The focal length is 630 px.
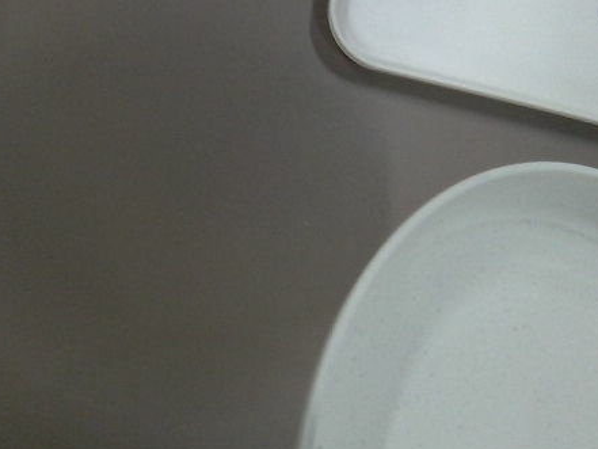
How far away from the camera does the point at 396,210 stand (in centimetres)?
35.1

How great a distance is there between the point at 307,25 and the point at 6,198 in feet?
0.595

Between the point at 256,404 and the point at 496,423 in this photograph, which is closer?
the point at 496,423

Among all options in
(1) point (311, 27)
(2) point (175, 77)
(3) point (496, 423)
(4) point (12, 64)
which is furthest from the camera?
(1) point (311, 27)

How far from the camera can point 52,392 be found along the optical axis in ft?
0.954

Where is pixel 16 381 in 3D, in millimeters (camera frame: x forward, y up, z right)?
(286, -73, -130)

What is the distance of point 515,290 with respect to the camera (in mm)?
215

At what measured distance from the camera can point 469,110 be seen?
1.221ft

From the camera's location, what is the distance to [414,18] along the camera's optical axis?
1.183ft

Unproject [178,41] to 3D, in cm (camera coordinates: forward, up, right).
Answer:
(32.0, 9.5, -6.3)

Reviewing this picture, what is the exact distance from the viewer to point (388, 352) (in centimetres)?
19.3

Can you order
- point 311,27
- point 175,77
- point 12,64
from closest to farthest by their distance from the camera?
point 12,64, point 175,77, point 311,27

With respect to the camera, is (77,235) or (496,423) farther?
(77,235)

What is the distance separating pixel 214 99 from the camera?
0.324m

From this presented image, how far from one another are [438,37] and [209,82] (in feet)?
0.450

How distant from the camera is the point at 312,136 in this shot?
34.0cm

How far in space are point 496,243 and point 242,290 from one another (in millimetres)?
146

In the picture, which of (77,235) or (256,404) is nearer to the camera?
(77,235)

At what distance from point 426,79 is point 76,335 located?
0.232 metres

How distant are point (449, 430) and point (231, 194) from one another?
0.550ft

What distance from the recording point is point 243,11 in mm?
332

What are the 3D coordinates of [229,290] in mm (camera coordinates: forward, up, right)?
(320, -34, -35)

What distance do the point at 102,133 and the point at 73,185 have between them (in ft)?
0.096
